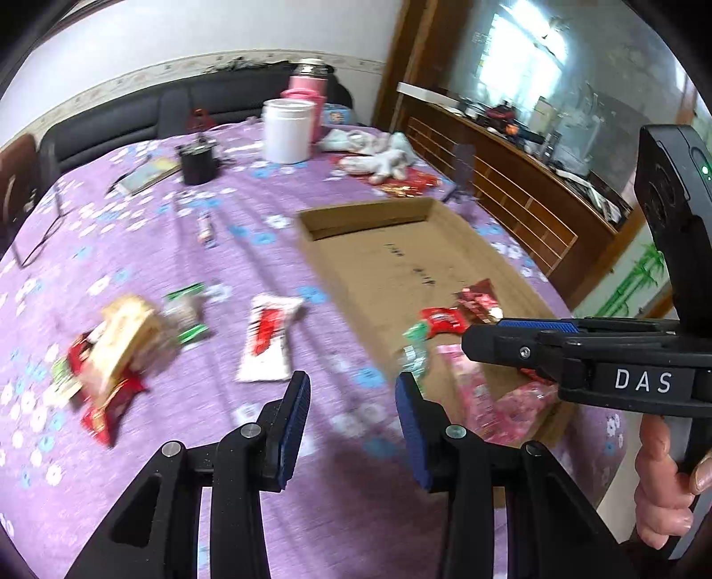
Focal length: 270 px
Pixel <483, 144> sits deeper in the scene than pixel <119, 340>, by 66.5 cm.
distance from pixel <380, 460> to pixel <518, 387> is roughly 15.1 cm
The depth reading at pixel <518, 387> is 21.7 cm.
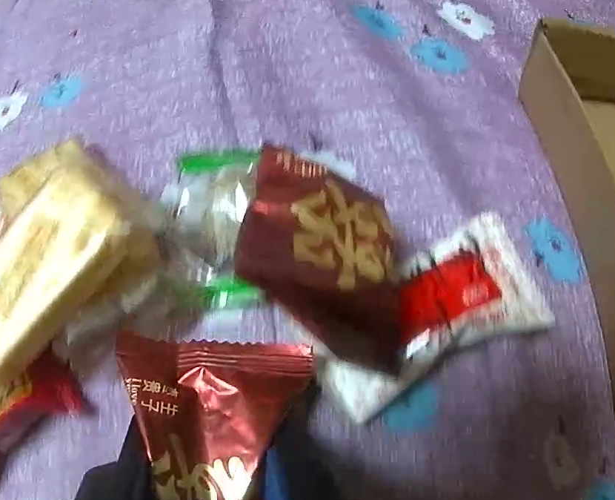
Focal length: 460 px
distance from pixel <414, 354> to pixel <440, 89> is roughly 11.2 cm
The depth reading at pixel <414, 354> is 11.8 cm.
